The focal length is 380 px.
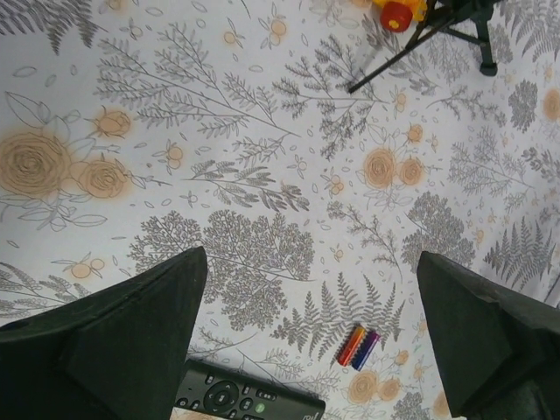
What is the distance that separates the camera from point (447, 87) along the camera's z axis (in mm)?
384

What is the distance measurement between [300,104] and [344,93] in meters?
0.046

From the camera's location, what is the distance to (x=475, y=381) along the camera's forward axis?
0.092 metres

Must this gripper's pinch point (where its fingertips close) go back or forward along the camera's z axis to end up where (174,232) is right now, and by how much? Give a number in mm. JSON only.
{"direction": "forward", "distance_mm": 152}

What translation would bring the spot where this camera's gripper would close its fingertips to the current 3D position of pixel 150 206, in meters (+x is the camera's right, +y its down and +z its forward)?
(-0.109, -0.022, 0.142)

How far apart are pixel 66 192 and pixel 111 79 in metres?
0.083

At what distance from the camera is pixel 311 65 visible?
0.321 metres

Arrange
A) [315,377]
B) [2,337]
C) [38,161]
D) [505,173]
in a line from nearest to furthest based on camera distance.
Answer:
[2,337] → [38,161] → [315,377] → [505,173]

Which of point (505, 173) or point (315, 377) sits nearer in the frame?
point (315, 377)

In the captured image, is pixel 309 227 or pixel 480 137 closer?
pixel 309 227

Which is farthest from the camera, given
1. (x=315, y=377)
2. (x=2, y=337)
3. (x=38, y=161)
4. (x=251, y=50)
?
(x=315, y=377)

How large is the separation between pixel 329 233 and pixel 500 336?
0.902ft

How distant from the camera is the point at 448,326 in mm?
112

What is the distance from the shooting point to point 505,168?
0.439 m

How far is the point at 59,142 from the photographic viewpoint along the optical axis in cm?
26.3

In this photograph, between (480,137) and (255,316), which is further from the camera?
(480,137)

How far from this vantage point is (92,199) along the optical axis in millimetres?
275

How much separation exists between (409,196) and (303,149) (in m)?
0.134

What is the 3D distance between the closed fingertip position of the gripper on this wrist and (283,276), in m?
0.198

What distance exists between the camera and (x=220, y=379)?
1.056 ft

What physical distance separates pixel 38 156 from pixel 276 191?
0.169 meters

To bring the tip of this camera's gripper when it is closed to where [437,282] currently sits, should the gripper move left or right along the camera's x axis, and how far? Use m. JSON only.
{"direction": "right", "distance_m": 0.041}

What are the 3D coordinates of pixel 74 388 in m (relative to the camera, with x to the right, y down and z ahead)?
(-0.038, 0.034, 0.074)

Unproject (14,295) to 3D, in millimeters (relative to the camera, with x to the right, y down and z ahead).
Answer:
(-176, 57, 267)

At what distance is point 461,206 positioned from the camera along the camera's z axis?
419mm

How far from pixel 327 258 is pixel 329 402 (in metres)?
0.157

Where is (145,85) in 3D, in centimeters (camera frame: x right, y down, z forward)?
(-9.4, -8.8, 27.7)
